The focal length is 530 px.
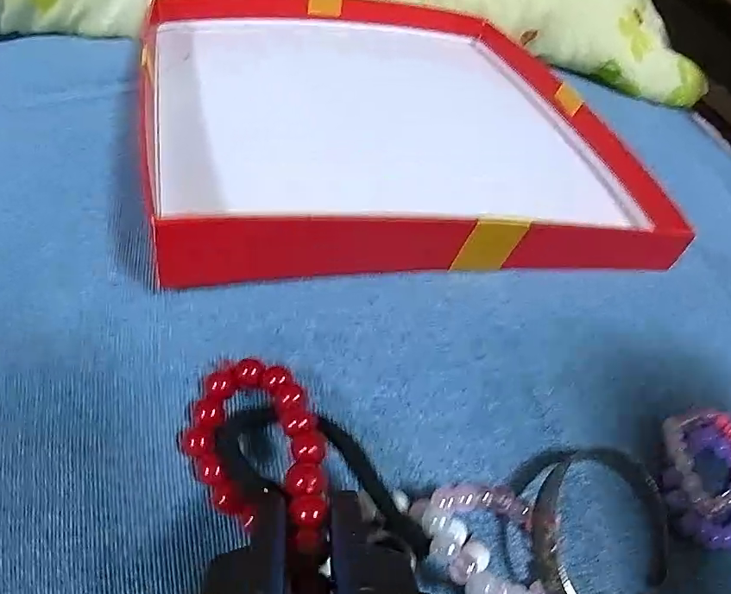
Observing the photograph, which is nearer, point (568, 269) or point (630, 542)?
point (630, 542)

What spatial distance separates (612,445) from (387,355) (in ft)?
0.30

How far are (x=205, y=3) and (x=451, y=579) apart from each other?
37.8 centimetres

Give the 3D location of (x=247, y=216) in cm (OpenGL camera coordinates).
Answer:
(-3.7, 2.6, -16.3)

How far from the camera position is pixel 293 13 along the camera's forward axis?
35.7 cm

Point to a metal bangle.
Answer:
[601, 539]

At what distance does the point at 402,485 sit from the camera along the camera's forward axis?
0.488 feet

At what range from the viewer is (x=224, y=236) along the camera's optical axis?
6.52 inches

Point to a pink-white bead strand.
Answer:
(458,546)

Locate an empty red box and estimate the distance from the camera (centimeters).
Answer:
[559, 233], 21.1 centimeters

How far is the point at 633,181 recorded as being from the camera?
0.939 feet

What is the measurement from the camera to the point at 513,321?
0.672 feet

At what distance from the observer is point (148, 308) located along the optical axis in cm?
17.0

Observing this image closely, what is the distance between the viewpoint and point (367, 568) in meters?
0.09

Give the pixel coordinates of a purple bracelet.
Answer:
(714, 479)

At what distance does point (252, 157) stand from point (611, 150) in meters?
0.22

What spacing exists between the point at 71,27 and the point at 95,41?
2.9 cm

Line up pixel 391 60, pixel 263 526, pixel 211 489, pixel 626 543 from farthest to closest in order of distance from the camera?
pixel 391 60
pixel 626 543
pixel 211 489
pixel 263 526

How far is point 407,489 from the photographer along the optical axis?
0.15 m

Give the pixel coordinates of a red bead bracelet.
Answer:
[291, 418]

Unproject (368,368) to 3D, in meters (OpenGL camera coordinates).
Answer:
(0.001, -0.023, -0.174)

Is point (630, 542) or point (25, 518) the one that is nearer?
point (25, 518)
